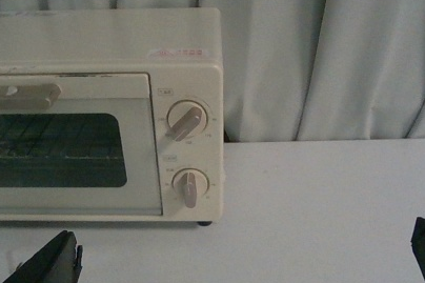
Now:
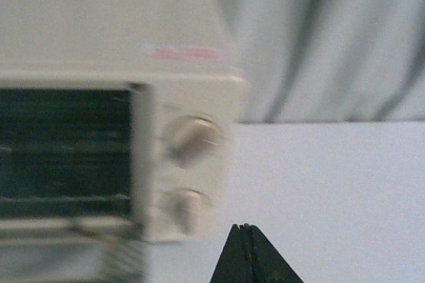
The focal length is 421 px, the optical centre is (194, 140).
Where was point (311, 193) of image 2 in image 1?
[326, 194]
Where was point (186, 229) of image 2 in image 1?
[189, 201]
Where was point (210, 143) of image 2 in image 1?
[197, 119]
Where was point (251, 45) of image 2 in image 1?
[266, 67]
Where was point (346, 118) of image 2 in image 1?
[370, 135]
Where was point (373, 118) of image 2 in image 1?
[400, 135]
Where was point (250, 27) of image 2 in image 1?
[262, 51]
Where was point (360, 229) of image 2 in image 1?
[369, 225]
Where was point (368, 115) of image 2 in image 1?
[393, 132]
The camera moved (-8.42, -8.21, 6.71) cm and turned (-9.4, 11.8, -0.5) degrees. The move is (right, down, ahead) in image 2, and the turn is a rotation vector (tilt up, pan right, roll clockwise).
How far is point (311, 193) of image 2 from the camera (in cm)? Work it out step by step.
In image 1: (326, 194)
Lens distortion: small
With the camera's turn undone = (326, 194) rotated by (9.4, -11.8, 0.5) degrees = (234, 124)
Shift in x = 234 − 311 = -77 px
Pixels from centre = 234 − 194 = 40 px
Depth = (focal length × move right − pixels from centre × move ahead) / shift = (421 × (-8.42) − 40 × 6.71) / (-77) = (-3544.82 − 268.4) / (-77) = -3813.22 / (-77) = 49.5 cm
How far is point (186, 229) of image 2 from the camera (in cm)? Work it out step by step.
In image 1: (189, 201)
Lens distortion: small
With the camera's turn undone = (189, 201) rotated by (9.4, -11.8, 0.5) degrees = (101, 131)
Shift in y = 131 − 229 = -98 px
Pixels from centre = 131 − 140 = -9 px
Depth = (focal length × move down − pixels from centre × move ahead) / shift = (421 × (-8.21) − (-9) × 6.71) / (-98) = (-3456.41 − (-60.39)) / (-98) = -3396.02 / (-98) = 34.7 cm
